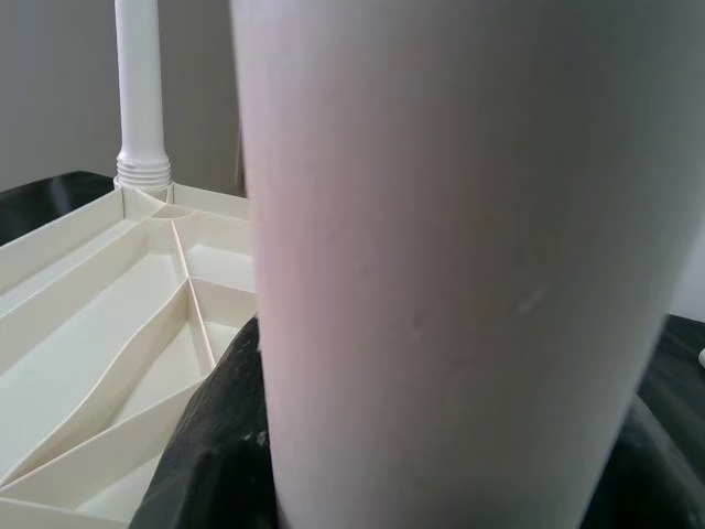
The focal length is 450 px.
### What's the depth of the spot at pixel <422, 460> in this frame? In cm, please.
roughly 5.6 centimetres

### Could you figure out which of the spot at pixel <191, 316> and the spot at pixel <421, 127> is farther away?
the spot at pixel <191, 316>

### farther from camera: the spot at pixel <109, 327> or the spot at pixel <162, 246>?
the spot at pixel <162, 246>

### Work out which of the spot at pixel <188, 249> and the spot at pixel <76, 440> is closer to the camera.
the spot at pixel <76, 440>

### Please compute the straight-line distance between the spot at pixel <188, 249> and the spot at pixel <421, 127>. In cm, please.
roughly 31.4 centimetres

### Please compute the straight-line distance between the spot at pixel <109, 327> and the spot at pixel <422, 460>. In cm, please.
roughly 23.5 centimetres

